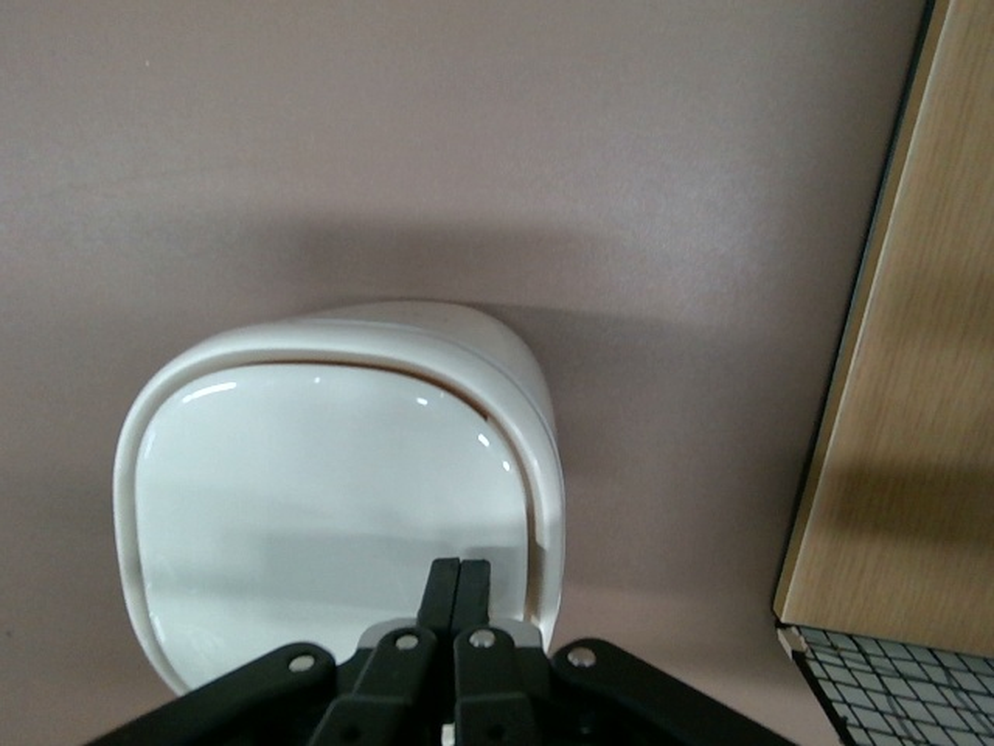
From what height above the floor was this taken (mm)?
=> 284 mm
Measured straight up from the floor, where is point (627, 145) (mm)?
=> 0 mm
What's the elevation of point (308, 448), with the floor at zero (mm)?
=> 134 mm
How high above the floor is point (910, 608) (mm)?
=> 16 mm
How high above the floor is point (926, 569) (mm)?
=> 16 mm
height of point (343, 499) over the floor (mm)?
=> 135 mm
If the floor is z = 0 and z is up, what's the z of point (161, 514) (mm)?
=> 134 mm
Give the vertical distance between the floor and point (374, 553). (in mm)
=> 136 mm
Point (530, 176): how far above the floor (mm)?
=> 0 mm
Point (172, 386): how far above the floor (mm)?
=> 131 mm
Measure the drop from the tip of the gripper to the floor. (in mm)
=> 145 mm
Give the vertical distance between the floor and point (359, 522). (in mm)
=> 136 mm
